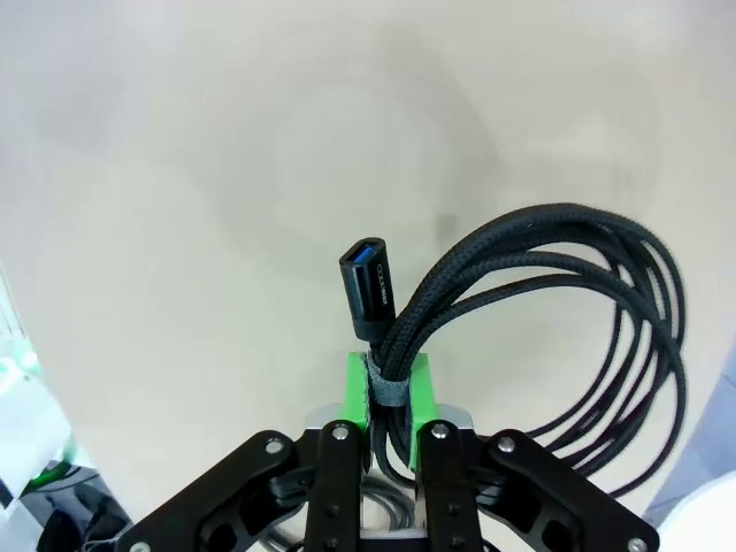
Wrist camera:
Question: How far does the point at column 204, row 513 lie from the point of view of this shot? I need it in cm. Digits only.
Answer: 7.8

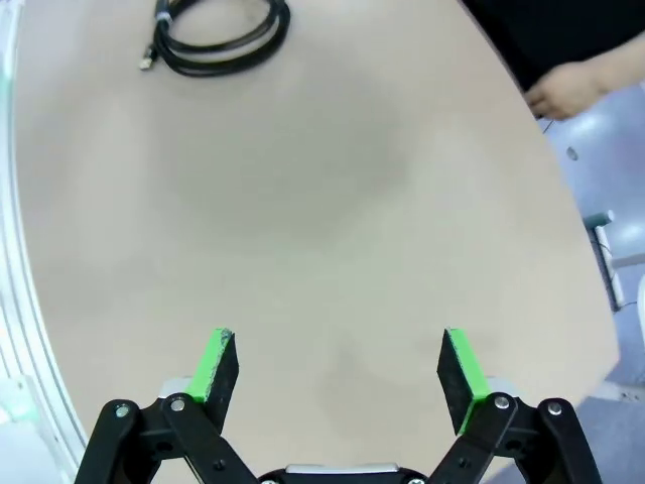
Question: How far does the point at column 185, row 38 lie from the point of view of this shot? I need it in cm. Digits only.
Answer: 33.6

